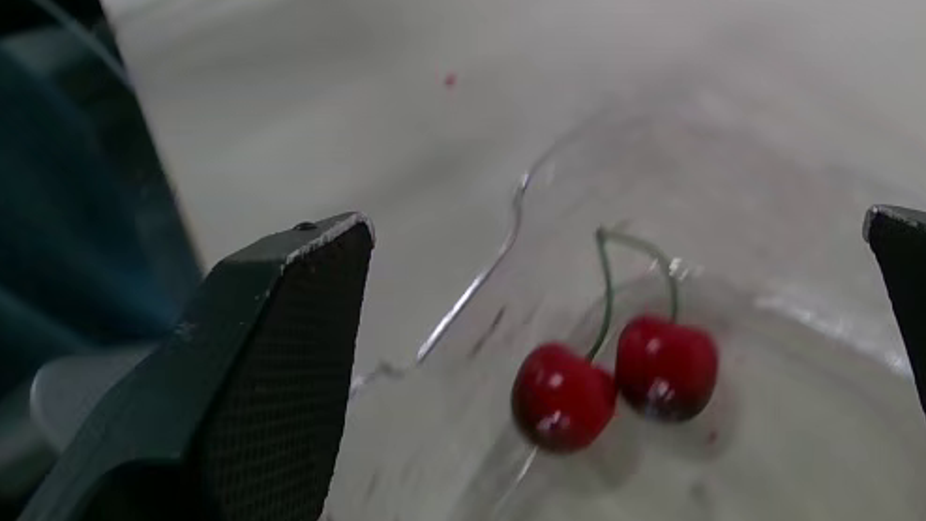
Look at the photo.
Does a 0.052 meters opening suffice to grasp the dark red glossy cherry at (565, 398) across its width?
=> Yes.
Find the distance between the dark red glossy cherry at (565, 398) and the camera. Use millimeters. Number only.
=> 211
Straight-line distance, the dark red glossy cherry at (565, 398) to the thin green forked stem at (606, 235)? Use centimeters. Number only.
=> 6.9
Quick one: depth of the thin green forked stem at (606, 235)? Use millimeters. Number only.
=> 264
